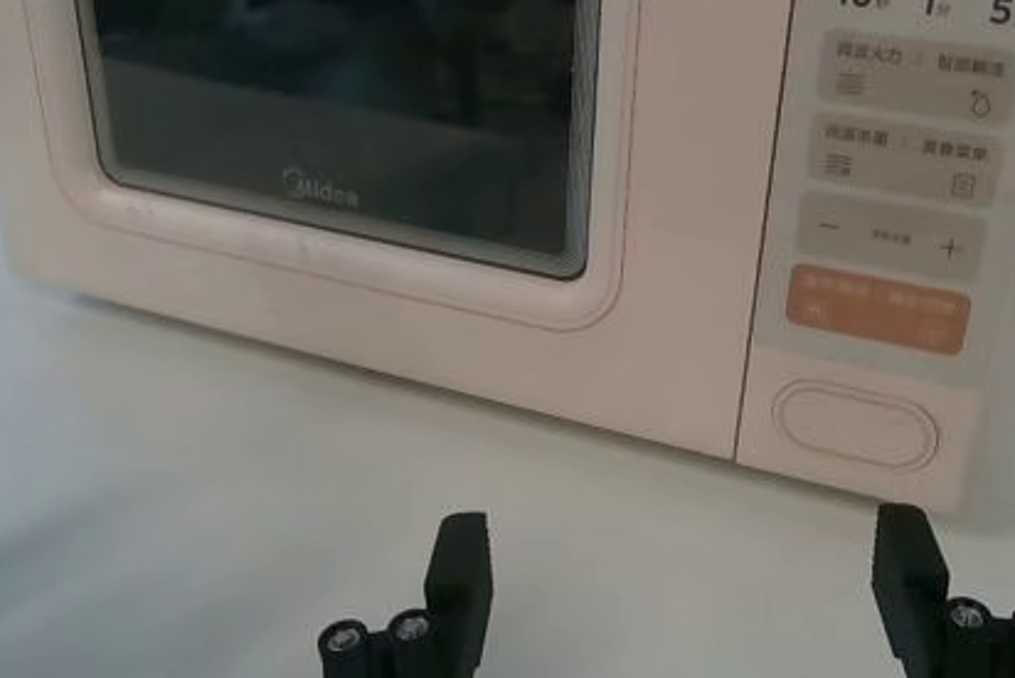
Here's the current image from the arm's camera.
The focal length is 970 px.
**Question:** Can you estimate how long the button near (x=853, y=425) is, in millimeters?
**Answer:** 57 mm

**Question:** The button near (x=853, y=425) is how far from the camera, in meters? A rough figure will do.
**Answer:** 0.34 m

